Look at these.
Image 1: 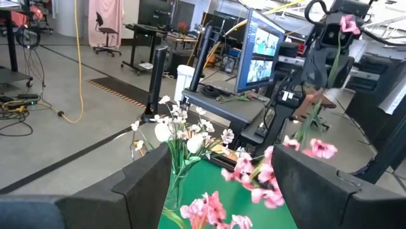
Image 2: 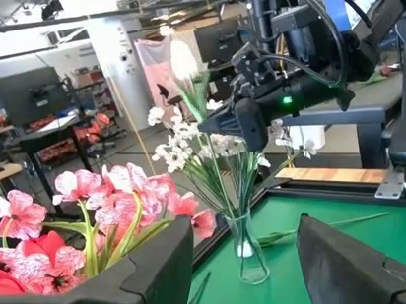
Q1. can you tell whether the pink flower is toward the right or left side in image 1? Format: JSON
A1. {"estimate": "right"}

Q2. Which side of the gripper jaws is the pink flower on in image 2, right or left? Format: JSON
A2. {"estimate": "left"}

